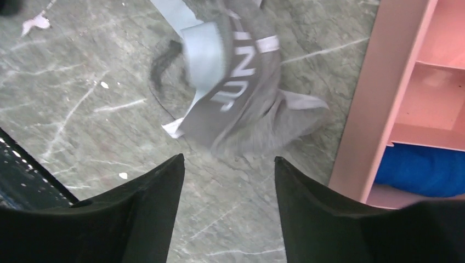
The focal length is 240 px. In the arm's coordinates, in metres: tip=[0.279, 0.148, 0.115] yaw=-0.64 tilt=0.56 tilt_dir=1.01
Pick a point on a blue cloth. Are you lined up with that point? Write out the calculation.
Blue cloth: at (421, 170)
Spot straight below the gripper: (237, 117)
Offset right in the picture ≈ 0.164 m
Offset up in the picture ≈ -0.033 m
Picture right, in the arm's axes = (cos(yaw), sin(yaw)) = (cos(-0.64), sin(-0.64)) = (0.802, -0.597)
Picture up, in the arm's axes = (-sin(yaw), cos(yaw)) = (0.597, 0.802)
Move = offset right × picture right + offset up × picture up = 0.164 × (0.802, -0.597) + (-0.033) × (0.597, 0.802) = (0.112, -0.124) m
Target = tip + move = (0.279, 0.148) + (0.112, -0.124) = (0.391, 0.024) m
Distance to move = √(0.112² + (-0.124)²) = 0.167 m
Lined up (within 0.02 m)? 0.167 ≥ 0.02, so no
